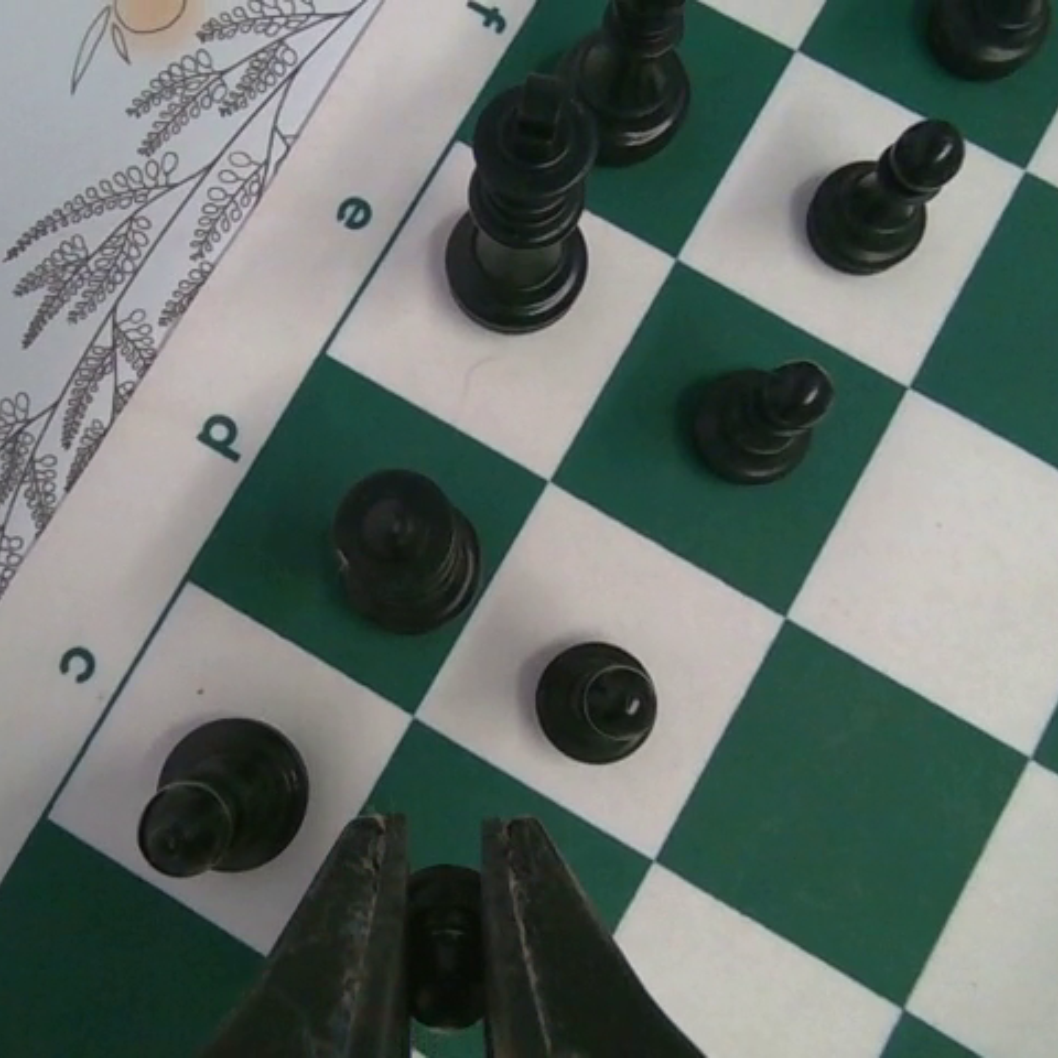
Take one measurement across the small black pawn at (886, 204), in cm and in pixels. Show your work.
True size ≈ 2.1 cm
Endpoints: (814, 246), (962, 162)
Size in pixels = √((962 - 814)² + (246 - 162)²) = 170 px
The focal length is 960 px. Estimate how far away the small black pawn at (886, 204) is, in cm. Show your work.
Depth = focal length × true size / size in pixels = 960 × 2.1 / 170 = 11.9 cm
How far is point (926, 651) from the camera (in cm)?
12.9
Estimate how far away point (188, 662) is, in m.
0.131
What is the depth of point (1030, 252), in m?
0.135
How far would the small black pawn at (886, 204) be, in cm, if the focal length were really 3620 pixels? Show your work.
Depth = focal length × true size / size in pixels = 3620 × 2.1 / 170 = 44.7 cm
